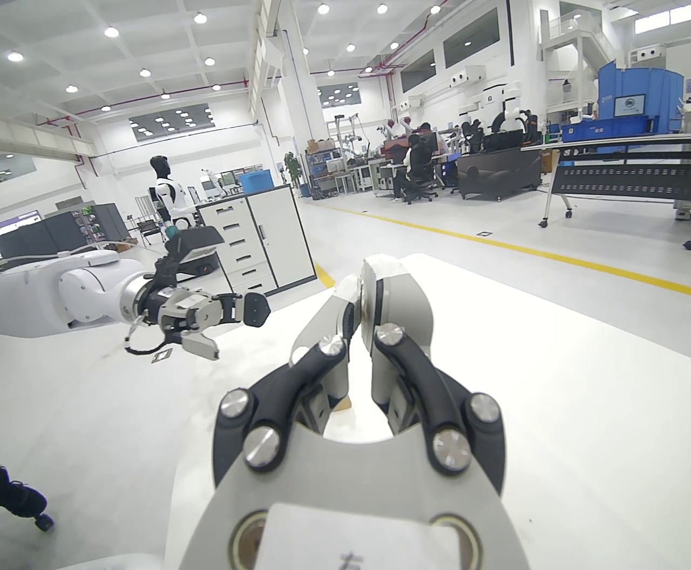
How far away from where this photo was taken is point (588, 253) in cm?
186.6

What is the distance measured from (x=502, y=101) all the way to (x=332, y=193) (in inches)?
156.17

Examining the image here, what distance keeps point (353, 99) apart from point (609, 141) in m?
6.220

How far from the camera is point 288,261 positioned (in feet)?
7.634

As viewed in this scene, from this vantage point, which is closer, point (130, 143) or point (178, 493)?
point (178, 493)

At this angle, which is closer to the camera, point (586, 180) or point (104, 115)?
point (586, 180)

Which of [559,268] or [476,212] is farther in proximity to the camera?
[476,212]

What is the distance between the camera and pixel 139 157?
591.1 centimetres

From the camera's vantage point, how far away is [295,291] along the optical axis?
2354 mm

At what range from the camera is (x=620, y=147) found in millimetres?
1950

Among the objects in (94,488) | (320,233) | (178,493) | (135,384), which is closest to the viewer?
(178,493)

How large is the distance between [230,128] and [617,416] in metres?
7.950

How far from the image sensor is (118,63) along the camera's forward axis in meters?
4.093

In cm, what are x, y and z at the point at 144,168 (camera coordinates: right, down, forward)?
(-509.6, -248.9, 599.5)

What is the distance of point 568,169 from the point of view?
225.7cm

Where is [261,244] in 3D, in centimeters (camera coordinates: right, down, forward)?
(-75.2, -21.3, 217.1)

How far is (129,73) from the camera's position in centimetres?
448.1

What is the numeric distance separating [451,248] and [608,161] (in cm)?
146.0

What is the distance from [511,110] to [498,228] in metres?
2.183

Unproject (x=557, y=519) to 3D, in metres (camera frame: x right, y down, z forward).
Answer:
(0.161, 0.196, 0.175)

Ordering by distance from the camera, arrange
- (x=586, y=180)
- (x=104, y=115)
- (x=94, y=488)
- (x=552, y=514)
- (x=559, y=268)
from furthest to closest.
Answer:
(x=104, y=115)
(x=586, y=180)
(x=559, y=268)
(x=94, y=488)
(x=552, y=514)

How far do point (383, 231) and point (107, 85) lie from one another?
248.19 inches

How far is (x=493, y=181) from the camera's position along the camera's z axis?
13.007 ft
